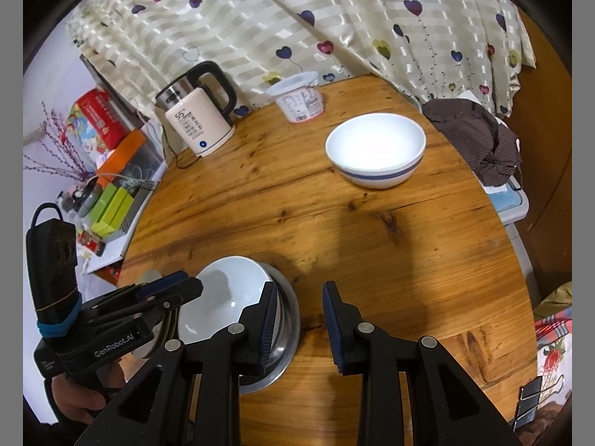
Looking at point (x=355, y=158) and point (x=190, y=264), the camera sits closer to point (x=355, y=158).
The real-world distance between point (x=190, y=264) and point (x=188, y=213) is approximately 5.4 inches.
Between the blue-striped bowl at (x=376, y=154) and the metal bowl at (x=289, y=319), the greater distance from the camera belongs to the blue-striped bowl.
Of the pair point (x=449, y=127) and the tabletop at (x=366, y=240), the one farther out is point (x=449, y=127).
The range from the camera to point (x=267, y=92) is 14.7 inches.
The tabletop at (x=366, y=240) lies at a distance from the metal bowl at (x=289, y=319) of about 4.5 inches.
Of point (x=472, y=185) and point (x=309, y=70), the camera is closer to point (x=472, y=185).
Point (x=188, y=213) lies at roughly 15.6 inches from the camera.
